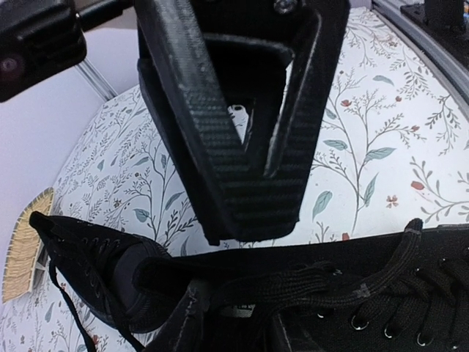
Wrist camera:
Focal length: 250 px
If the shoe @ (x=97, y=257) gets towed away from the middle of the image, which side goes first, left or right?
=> left
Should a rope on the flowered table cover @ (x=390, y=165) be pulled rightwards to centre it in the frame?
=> no
